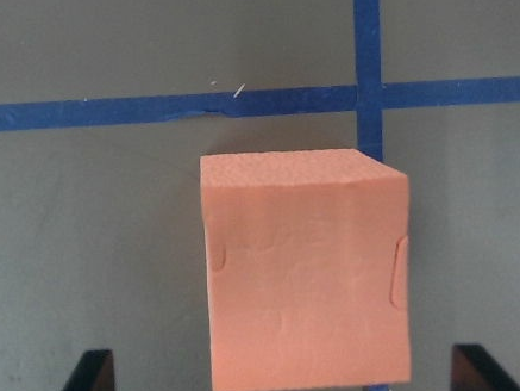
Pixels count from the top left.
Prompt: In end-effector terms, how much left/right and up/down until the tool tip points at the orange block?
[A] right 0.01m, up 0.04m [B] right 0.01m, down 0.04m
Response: [A] right 0.01m, up 0.04m

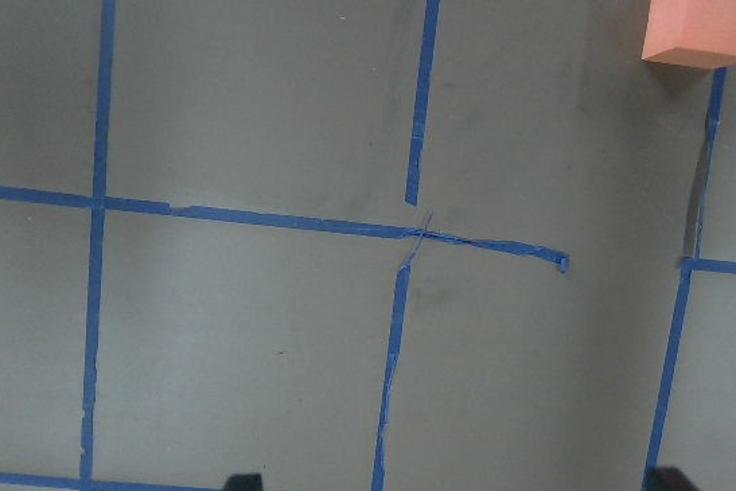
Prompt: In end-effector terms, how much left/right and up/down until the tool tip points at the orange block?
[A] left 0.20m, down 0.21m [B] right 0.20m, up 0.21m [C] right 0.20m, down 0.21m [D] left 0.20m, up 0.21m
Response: [B] right 0.20m, up 0.21m

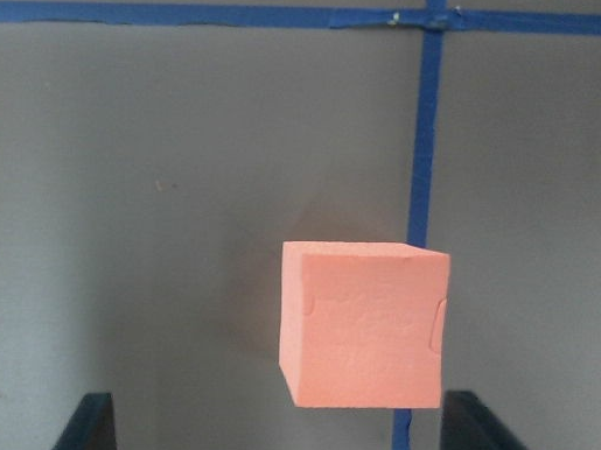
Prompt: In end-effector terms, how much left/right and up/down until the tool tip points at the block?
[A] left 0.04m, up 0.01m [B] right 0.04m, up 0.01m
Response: [B] right 0.04m, up 0.01m

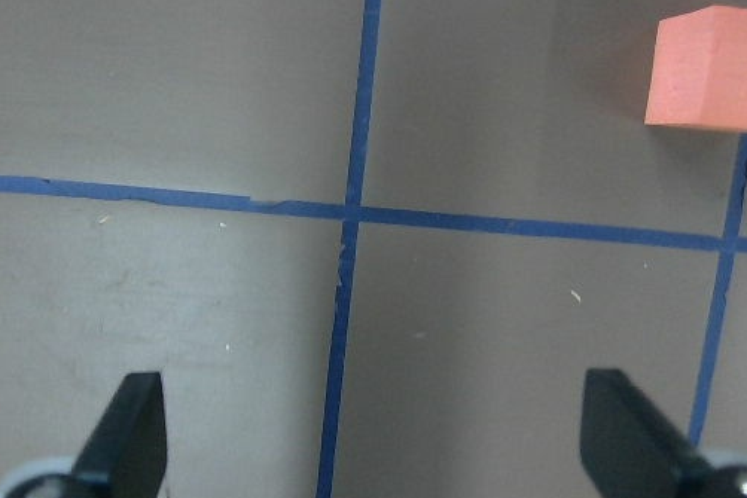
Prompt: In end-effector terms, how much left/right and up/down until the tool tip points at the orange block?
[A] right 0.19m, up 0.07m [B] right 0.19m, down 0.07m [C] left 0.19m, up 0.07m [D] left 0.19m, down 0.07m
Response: [A] right 0.19m, up 0.07m

